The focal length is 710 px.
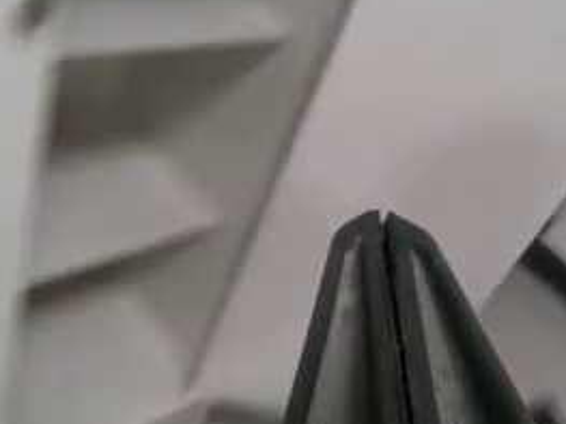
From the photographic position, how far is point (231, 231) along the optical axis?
19.05 inches

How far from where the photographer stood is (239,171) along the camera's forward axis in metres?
0.464

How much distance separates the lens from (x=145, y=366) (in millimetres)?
569

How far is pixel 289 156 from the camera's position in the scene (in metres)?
0.435

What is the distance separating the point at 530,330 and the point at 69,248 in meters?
1.116

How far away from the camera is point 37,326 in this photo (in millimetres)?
576

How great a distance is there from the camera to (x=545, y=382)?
121.5 centimetres

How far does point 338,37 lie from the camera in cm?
41.4

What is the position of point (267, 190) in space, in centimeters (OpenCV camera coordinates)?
(-1.0, -1.3, 44.5)

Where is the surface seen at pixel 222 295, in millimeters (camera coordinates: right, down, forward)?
(-44, 61, 502)

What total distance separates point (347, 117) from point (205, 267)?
0.511 ft

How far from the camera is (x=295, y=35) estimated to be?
41.9 cm

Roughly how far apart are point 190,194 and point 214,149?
4.1cm

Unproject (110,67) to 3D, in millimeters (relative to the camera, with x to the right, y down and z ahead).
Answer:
(-130, -108, 545)

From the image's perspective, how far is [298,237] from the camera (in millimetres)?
475
